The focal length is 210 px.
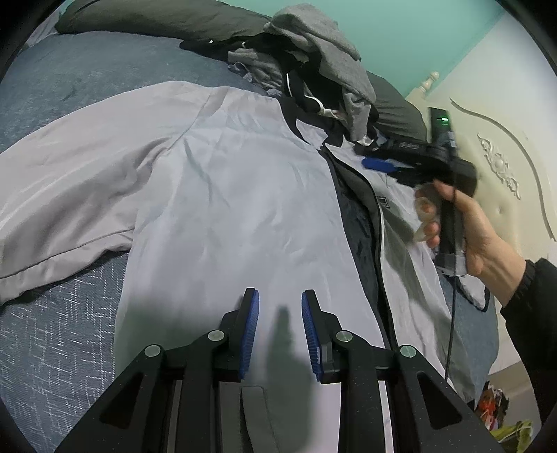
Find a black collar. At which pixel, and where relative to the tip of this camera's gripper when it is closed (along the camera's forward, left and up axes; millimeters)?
[294,121], offset (209, -28, 237)

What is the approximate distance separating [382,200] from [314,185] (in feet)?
0.48

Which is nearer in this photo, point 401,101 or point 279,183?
point 279,183

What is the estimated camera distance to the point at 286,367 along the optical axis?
126 mm

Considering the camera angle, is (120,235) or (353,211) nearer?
(120,235)

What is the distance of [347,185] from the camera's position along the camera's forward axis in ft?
0.98

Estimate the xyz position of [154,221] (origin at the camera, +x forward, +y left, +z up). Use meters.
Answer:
(0.118, 0.078, 0.009)

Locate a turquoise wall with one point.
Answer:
(400, 38)

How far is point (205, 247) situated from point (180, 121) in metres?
0.13

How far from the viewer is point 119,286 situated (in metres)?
0.10

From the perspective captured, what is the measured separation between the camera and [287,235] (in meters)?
0.18

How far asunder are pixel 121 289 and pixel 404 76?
1.47 meters

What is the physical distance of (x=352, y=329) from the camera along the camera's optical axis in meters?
0.17

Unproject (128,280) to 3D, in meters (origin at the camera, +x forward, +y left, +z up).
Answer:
(0.105, 0.091, -0.027)

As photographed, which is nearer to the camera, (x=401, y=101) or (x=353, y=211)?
(x=353, y=211)

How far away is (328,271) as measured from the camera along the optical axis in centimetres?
19.3

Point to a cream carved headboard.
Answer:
(501, 164)

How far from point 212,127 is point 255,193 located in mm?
89

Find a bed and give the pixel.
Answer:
(62, 348)

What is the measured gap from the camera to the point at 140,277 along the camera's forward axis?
107mm

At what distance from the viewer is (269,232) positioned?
0.17 meters
